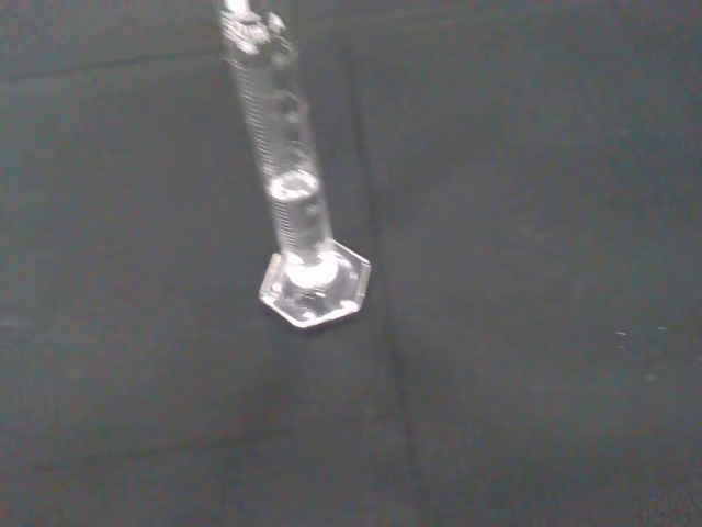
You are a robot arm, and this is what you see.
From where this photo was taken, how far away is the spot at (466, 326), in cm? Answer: About 35.7 cm.
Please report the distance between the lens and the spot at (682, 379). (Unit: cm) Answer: Depth: 32.7 cm.
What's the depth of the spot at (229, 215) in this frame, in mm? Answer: Depth: 428 mm.
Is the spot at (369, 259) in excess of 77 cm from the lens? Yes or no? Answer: No.
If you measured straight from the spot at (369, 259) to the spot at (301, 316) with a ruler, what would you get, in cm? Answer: I'd say 5.6 cm.
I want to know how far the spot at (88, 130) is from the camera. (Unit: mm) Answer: Its depth is about 498 mm.
